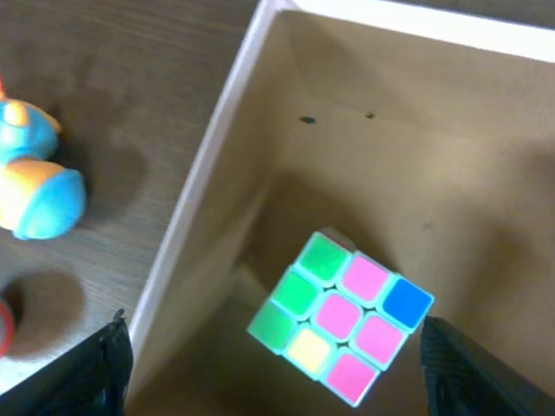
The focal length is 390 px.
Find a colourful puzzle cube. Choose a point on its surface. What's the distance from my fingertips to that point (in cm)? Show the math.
Where the fingertips would meet: pixel (264, 342), depth ~ 9.5 cm
Colourful puzzle cube: pixel (344, 310), depth ~ 16.2 cm
Ahead = object depth - fingertip depth = 16.2 - 9.5 = 6.7 cm
Right of the fingertips ~ 3.3 cm
Down from the fingertips ~ 1.2 cm
Distance = sqrt(ahead**2 + right**2 + down**2) = sqrt(6.7**2 + 3.3**2 + 1.2**2) = 7.6 cm
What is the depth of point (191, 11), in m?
0.282
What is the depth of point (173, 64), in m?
0.277
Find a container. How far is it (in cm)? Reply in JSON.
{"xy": [431, 130], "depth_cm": 22.1}
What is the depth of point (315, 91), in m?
0.230
